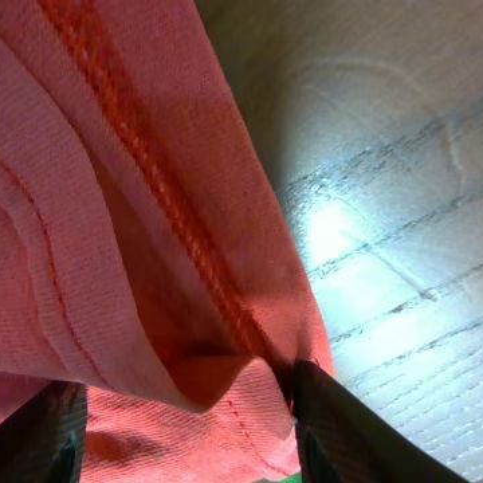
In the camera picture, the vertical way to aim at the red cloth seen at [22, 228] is up.
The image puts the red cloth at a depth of 0.066 m.
